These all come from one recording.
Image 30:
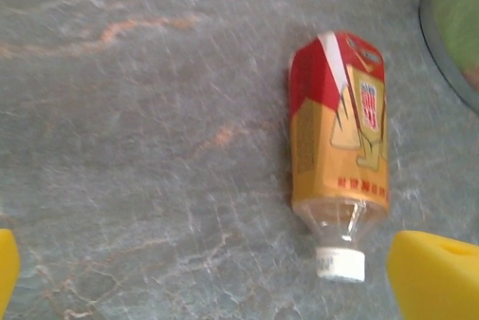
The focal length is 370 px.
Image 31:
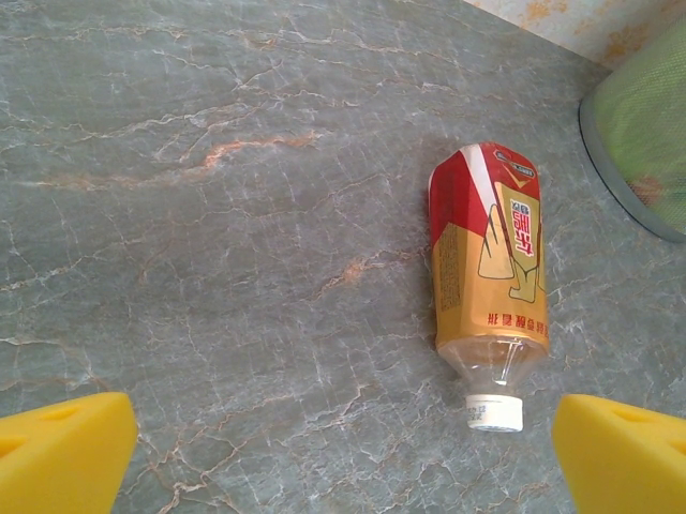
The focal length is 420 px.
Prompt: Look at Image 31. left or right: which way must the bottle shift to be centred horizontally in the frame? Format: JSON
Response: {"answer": "left"}

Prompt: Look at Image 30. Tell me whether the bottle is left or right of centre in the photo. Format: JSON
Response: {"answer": "right"}

